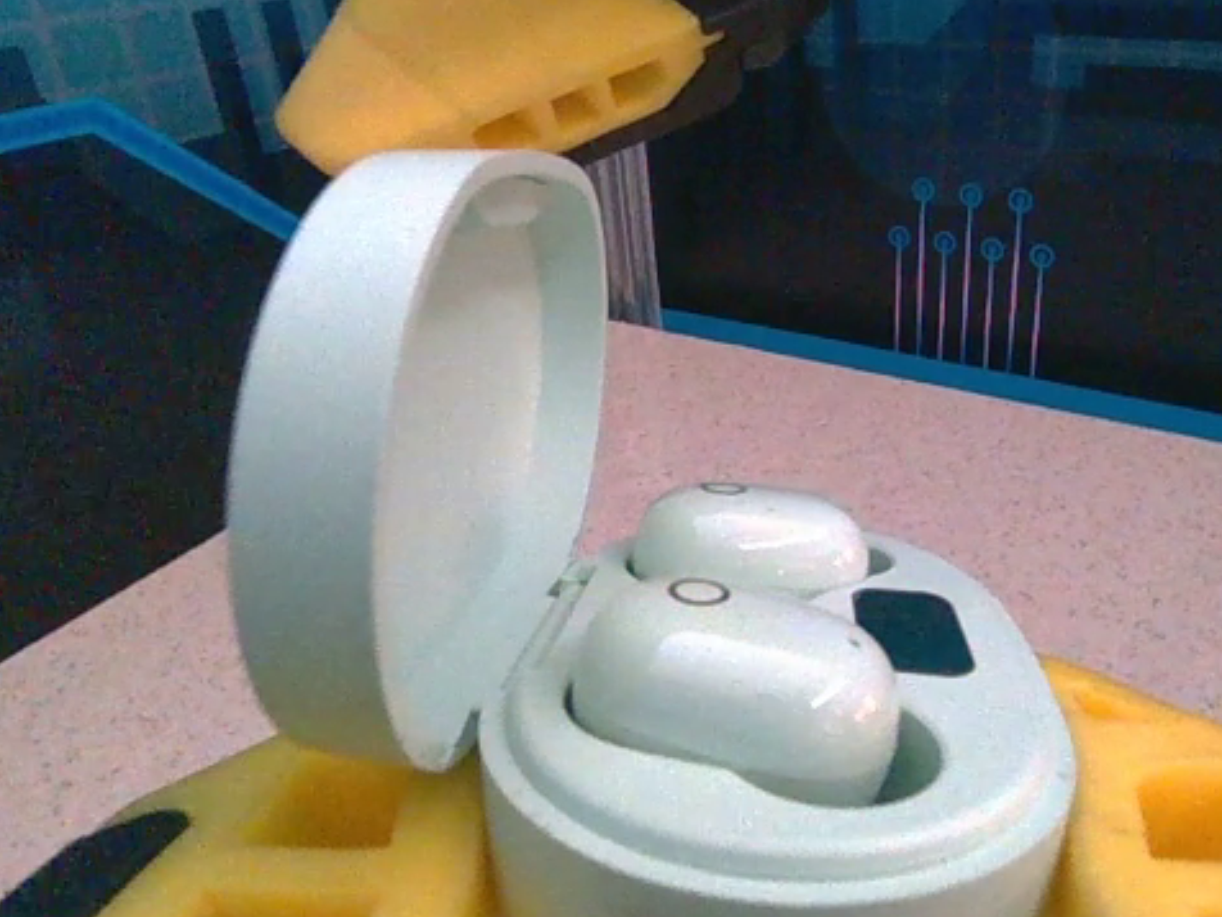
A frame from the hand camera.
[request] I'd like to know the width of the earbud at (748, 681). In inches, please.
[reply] approx. 0.5in
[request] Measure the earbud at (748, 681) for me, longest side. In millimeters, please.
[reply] approx. 23mm
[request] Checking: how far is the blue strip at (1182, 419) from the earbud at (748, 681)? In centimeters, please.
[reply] approx. 69.3cm
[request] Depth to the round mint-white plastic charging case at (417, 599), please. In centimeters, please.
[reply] approx. 7.5cm
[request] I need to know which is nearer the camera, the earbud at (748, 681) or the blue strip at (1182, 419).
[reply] the earbud
